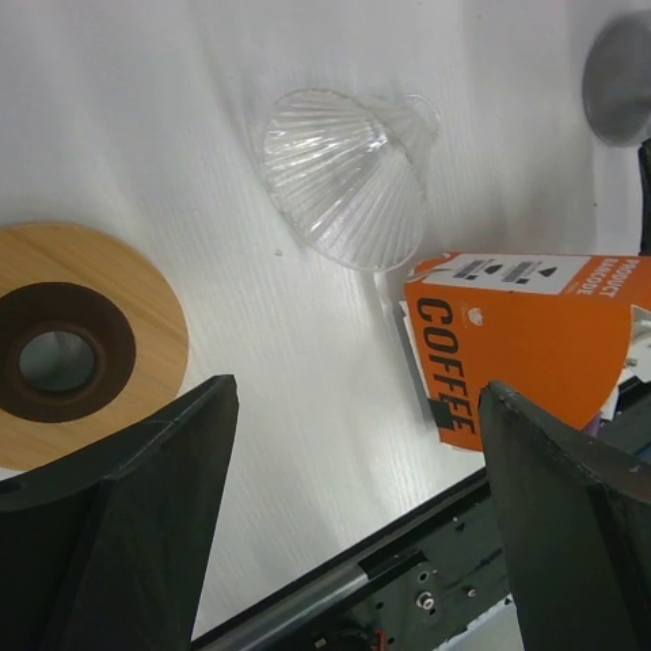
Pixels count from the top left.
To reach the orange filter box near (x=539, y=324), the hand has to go right.
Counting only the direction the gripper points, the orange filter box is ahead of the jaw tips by 0.09 m.
